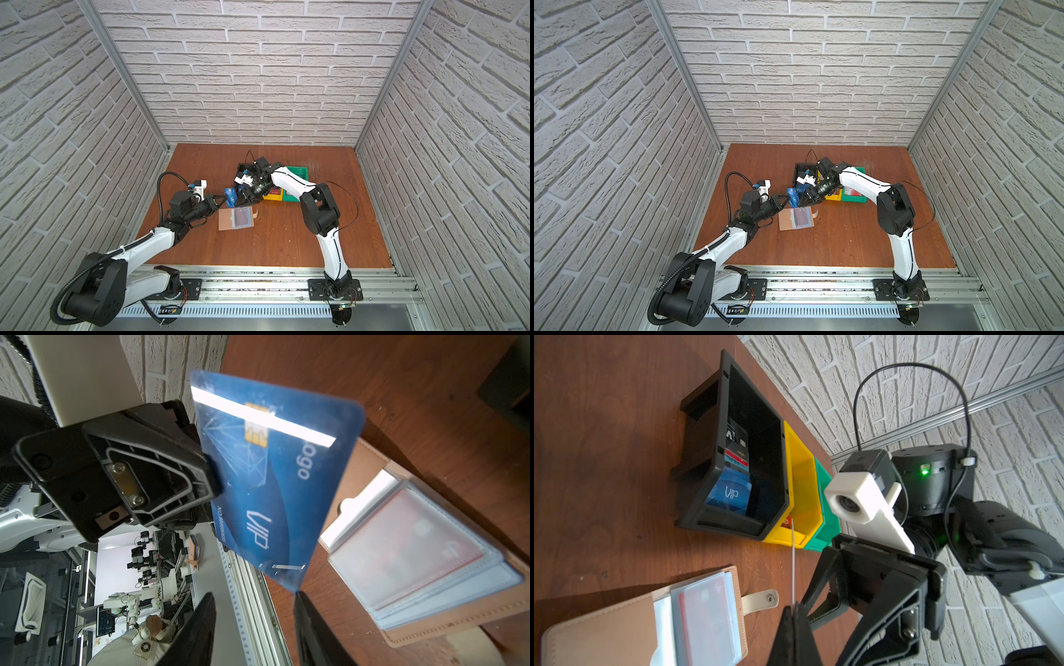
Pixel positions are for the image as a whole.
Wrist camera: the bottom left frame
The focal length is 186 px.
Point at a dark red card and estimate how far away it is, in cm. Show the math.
Position in the image: (410, 547)
Edges: (359, 598), (449, 515)
Size in pixels = sqrt((449 - 359)^2 + (598 - 515)^2) = 122 px
Real size ≈ 9.8 cm
Depth = focal length * real size / size in pixels = 186 * 9.8 / 122 = 14.9 cm
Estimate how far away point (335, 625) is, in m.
0.204
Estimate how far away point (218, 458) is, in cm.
9.0
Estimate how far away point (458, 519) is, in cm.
11.6
